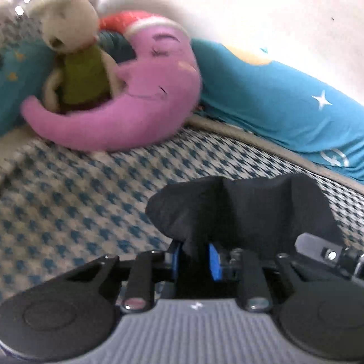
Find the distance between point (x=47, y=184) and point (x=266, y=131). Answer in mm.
401
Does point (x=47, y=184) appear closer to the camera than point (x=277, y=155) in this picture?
yes
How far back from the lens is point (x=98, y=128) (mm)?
266
